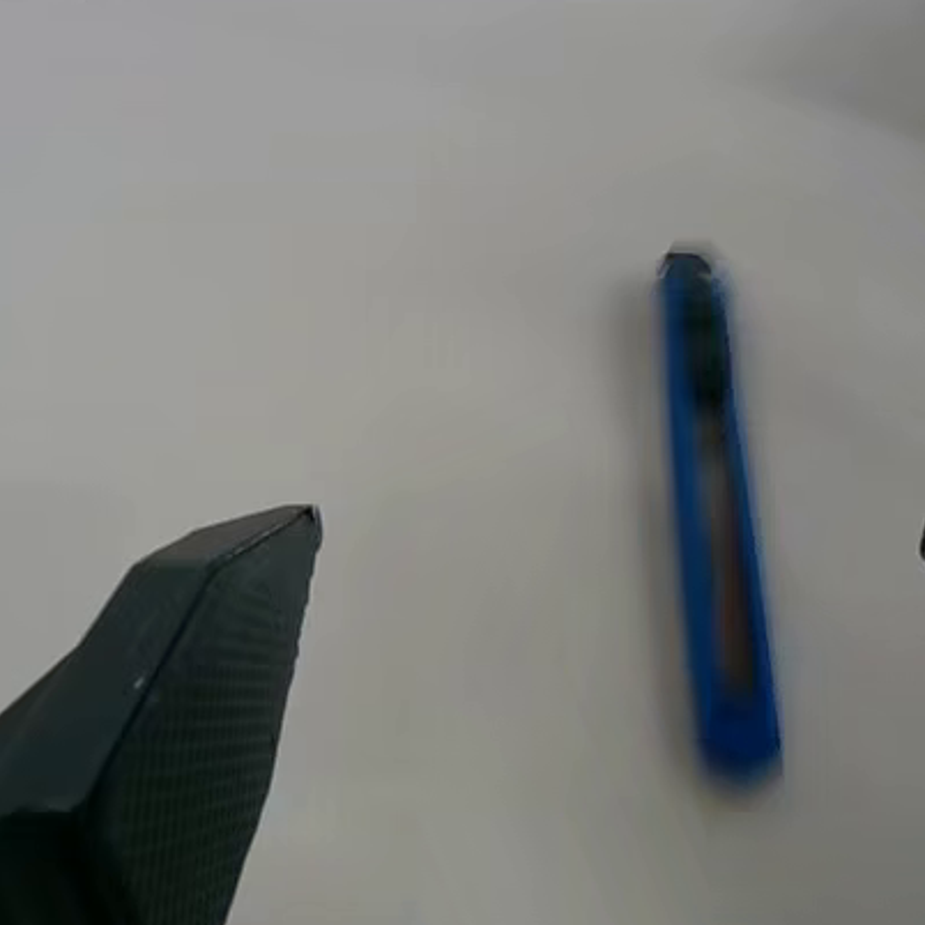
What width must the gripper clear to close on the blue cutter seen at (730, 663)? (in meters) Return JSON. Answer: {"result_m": 0.014}
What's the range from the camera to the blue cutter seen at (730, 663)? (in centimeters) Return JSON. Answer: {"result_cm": 14.9}
